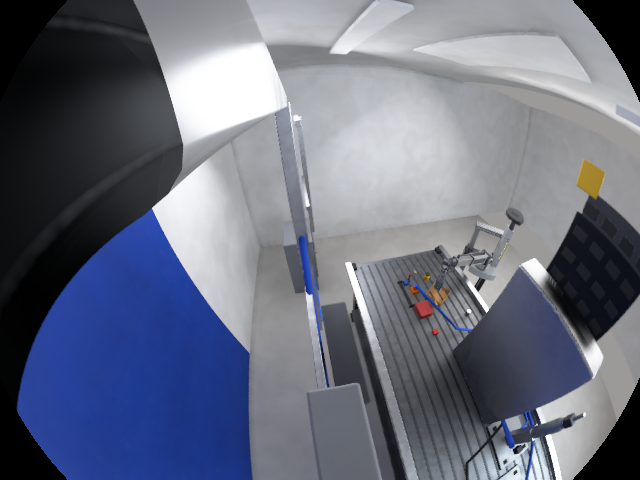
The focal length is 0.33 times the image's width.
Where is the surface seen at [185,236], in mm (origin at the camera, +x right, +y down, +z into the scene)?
(-1032, -27, 1383)

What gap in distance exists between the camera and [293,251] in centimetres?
247.4

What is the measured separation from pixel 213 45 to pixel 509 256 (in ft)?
15.769

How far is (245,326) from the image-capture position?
2330mm

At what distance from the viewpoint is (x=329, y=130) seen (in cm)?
278.6

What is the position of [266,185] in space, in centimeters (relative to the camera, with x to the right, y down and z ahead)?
(-84.8, -86.3, 317.8)

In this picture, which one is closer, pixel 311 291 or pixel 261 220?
pixel 311 291

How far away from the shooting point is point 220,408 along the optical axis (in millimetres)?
1183

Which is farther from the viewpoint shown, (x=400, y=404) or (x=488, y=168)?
(x=488, y=168)

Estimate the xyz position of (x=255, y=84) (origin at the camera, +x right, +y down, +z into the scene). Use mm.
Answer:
(-19, -47, 49)

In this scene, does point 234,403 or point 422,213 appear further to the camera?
point 422,213

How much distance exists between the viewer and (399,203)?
3.707 meters

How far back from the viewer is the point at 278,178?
3.139 meters

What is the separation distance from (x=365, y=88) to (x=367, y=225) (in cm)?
243.2

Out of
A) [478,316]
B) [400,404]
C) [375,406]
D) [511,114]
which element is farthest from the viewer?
[511,114]

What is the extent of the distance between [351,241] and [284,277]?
1.384 m

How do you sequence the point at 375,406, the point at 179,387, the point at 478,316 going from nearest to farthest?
the point at 179,387, the point at 478,316, the point at 375,406

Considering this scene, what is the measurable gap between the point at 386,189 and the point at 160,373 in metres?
3.794

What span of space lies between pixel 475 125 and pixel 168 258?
192.91 inches

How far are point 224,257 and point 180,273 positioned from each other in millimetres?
879

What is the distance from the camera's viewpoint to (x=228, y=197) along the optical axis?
8.112ft

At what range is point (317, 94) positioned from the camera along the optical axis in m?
2.437

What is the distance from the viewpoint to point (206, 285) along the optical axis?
1604 mm
